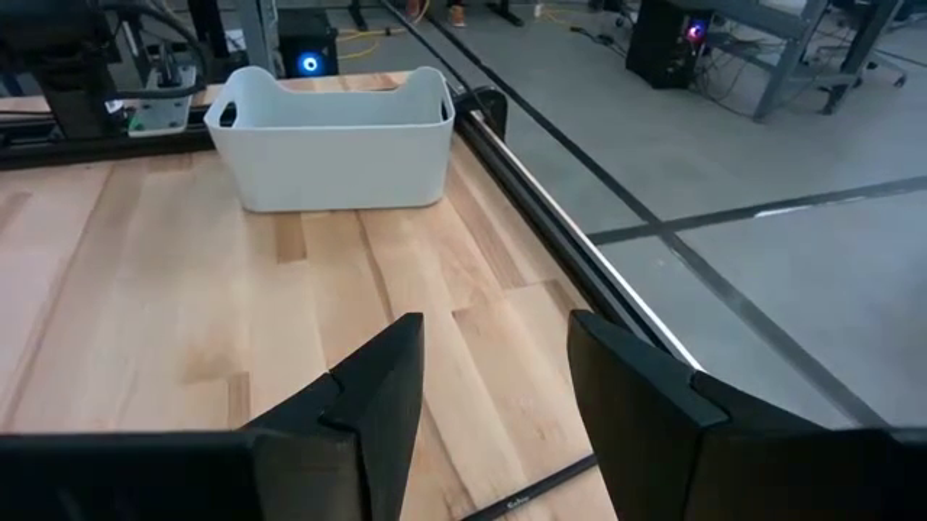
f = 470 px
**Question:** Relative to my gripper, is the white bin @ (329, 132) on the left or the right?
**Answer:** left

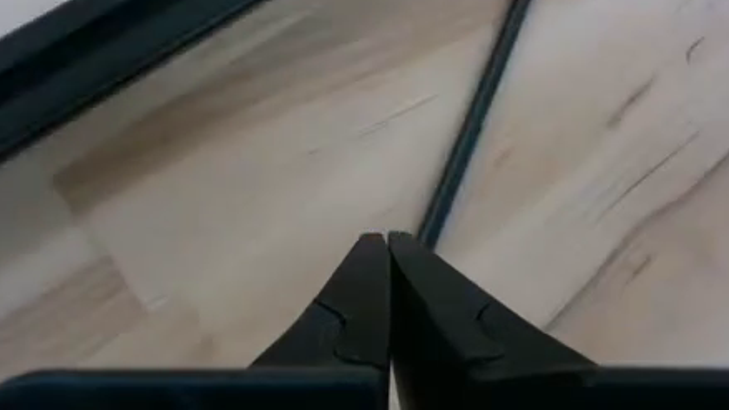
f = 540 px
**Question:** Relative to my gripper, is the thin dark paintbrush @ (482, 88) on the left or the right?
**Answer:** right

